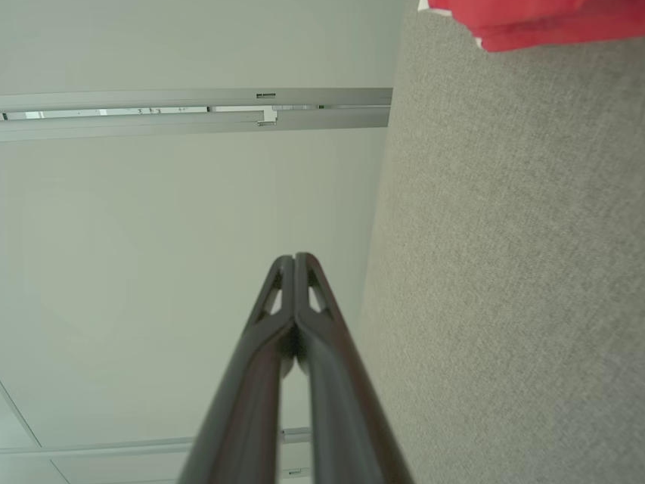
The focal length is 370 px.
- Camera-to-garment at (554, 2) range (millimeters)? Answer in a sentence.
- It's 83 mm away.
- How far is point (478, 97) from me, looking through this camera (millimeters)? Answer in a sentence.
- The depth is 220 mm.
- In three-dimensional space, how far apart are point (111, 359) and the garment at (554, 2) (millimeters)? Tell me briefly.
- Somewhere around 1089 mm.
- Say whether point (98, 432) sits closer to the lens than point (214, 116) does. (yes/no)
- No.
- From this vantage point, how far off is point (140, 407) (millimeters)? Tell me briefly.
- Close to 1023 mm.
